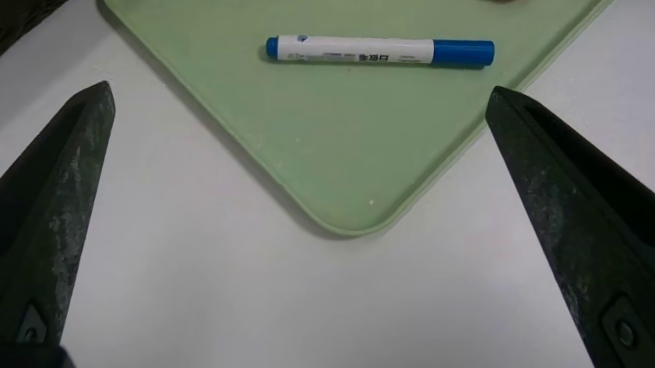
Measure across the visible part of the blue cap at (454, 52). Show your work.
Physical span ≈ 3.7 cm
Endpoints: (433, 52), (494, 53)
Span in the image = √((494 - 433)² + (53 - 52)²) = 61 px
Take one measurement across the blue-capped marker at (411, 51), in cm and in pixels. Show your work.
Physical span ≈ 14.3 cm
Endpoints: (265, 47), (494, 54)
Span in the image = √((494 - 265)² + (54 - 47)²) = 229 px
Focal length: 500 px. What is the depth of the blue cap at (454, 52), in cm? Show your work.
Distance from the camera = focal length × physical span / span in the image = 500 × 3.7 / 61 = 30.3 cm
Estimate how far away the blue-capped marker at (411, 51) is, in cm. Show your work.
Distance from the camera = focal length × physical span / span in the image = 500 × 14.3 / 229 = 31.2 cm
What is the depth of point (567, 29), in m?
0.329
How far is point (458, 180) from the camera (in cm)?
30.1
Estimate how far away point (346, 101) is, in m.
0.322
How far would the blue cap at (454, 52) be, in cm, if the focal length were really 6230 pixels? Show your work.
Distance from the camera = focal length × physical span / span in the image = 6230 × 3.7 / 61 = 377.9 cm
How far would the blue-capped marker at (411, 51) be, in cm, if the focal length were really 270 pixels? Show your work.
Distance from the camera = focal length × physical span / span in the image = 270 × 14.3 / 229 = 16.9 cm
